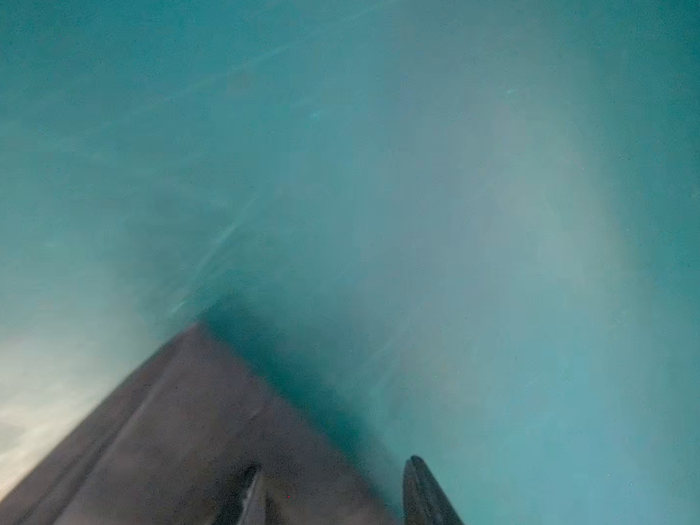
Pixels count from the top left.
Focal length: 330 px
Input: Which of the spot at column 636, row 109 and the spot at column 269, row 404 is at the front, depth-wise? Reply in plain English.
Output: The spot at column 269, row 404 is closer to the camera.
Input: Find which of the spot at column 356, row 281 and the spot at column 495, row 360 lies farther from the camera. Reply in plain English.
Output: It would be the spot at column 495, row 360.
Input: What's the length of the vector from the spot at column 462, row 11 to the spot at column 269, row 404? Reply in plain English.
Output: About 13.1cm.
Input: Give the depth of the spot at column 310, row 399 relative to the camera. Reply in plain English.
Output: 9.9cm or so.
